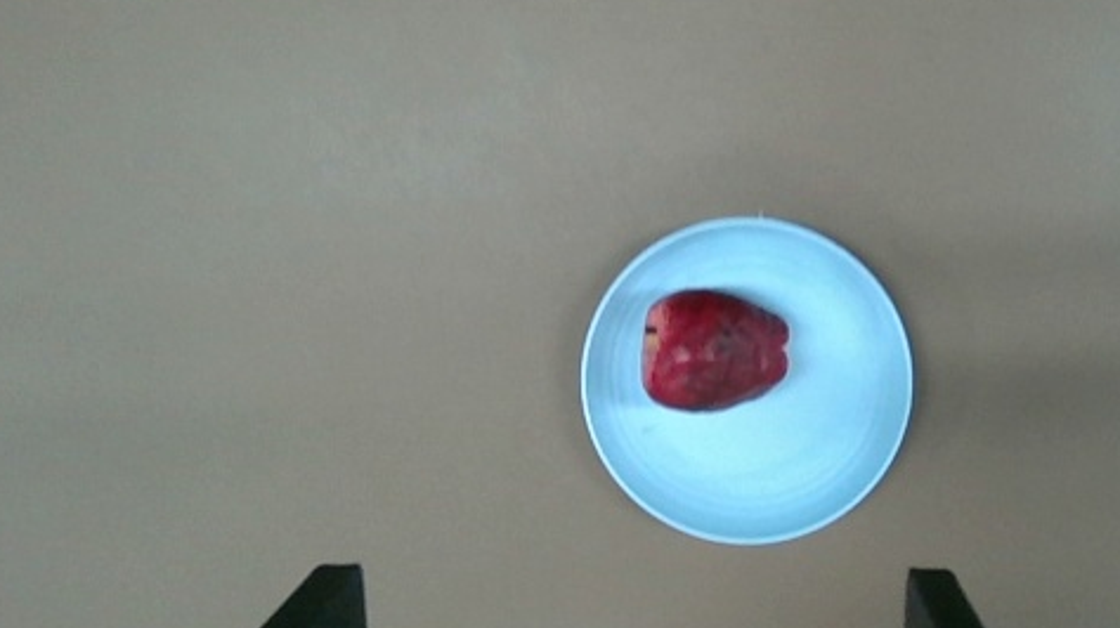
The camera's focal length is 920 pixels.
Check whether the width of the apple located at column 712, row 350 is under 0.13 m. -> Yes.
Give me the range from the camera to the blue plate located at column 804, row 456. -> 0.565 m.
